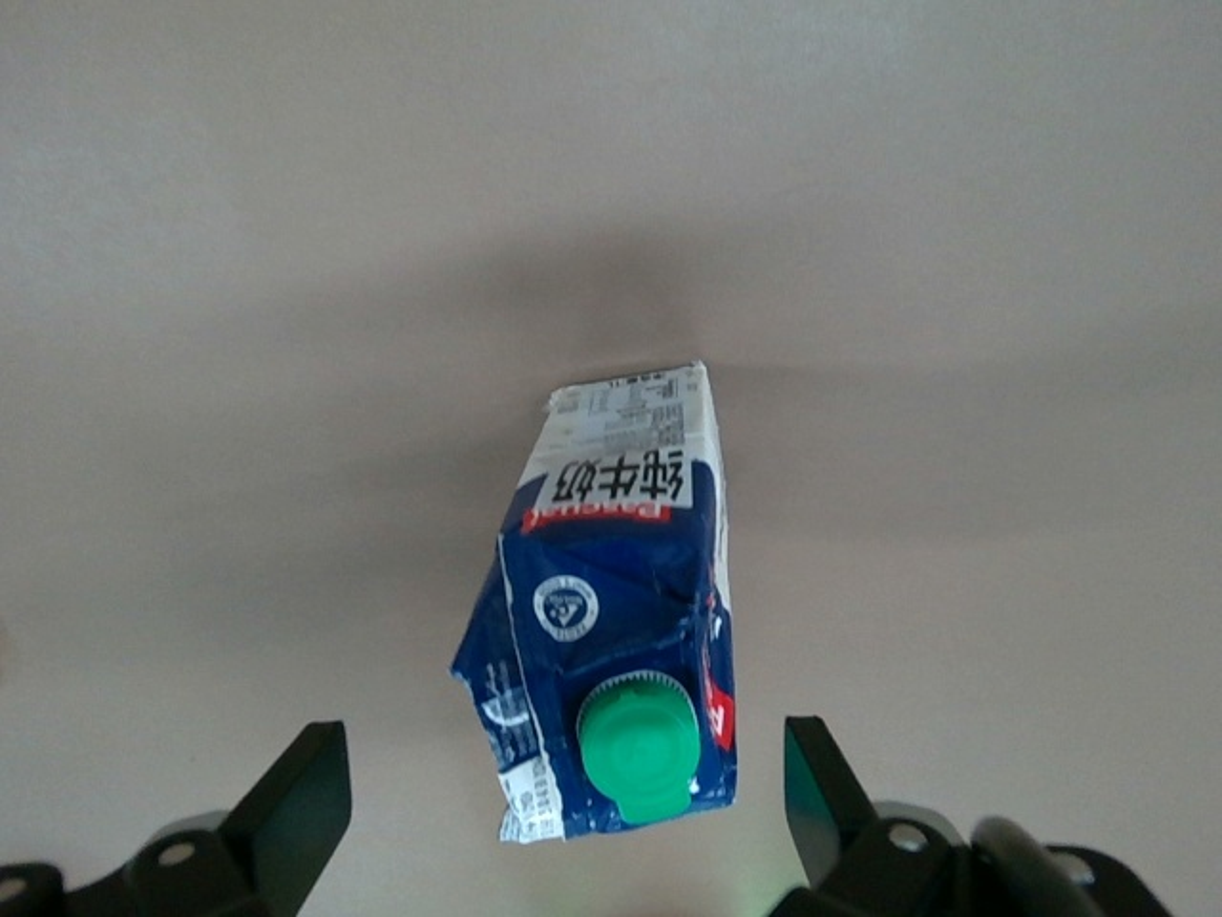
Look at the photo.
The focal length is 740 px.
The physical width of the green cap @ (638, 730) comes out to 3 cm.
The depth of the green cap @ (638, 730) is 19 cm.
